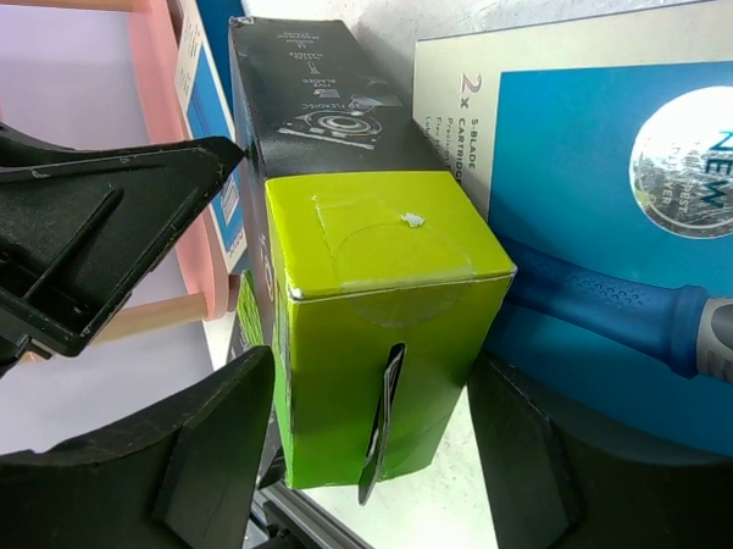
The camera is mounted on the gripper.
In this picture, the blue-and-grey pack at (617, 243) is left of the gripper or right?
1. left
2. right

2

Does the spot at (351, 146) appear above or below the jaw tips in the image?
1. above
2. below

1

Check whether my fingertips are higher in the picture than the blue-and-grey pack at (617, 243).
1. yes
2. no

2

